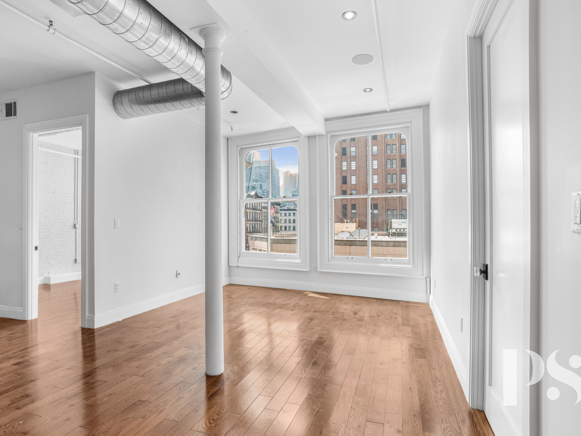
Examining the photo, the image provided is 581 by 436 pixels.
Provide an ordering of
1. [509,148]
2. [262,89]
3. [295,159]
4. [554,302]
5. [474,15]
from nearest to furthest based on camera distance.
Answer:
[554,302], [509,148], [474,15], [262,89], [295,159]

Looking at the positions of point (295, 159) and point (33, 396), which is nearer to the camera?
point (33, 396)

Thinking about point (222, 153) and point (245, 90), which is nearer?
point (245, 90)

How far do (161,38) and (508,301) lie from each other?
117 inches

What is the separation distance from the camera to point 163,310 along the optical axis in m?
4.75

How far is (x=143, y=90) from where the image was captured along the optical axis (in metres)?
4.05

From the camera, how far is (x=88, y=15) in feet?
7.90

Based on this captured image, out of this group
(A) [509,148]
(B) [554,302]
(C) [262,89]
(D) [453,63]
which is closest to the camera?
(B) [554,302]

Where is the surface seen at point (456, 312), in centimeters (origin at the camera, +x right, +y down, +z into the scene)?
(139, 78, 285)

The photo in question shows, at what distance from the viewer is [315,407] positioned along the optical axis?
2251mm

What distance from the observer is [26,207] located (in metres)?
4.34

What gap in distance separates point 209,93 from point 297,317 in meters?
2.91

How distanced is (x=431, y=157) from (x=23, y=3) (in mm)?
4831

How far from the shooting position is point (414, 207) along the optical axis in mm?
5365

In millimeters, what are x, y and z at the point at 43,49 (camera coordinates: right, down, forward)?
(-2519, -1714, 3454)

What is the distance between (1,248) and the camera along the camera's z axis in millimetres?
4497

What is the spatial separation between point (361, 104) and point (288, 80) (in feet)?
5.38

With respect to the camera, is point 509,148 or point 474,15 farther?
point 474,15

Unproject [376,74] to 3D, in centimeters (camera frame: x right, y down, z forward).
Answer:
(104, -173, 412)

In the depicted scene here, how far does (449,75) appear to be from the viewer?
307cm

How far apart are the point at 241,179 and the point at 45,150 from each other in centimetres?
392

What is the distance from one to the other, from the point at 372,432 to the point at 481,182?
5.45 ft

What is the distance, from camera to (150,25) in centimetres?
255
